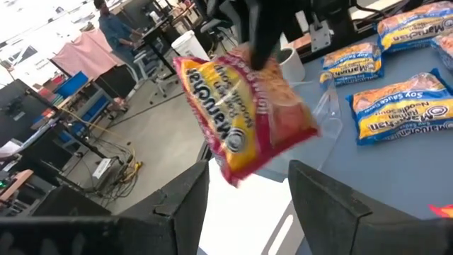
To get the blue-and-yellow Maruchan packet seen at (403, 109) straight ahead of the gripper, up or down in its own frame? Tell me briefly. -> Shift down.
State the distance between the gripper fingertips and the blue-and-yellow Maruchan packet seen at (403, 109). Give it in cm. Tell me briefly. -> 33.8 cm in a straight line.
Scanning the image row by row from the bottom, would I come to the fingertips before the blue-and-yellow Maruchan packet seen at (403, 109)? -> Yes.
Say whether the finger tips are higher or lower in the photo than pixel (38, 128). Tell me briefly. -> The finger tips are lower in the photo.
